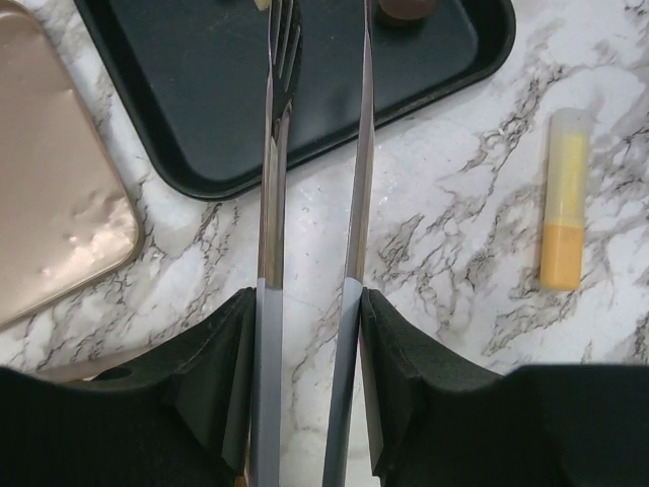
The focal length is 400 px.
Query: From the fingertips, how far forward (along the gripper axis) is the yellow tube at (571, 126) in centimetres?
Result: 14.2 cm
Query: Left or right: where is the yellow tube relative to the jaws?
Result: right
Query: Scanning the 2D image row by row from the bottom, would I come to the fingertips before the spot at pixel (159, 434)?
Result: no
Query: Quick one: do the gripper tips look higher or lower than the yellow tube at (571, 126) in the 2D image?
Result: lower
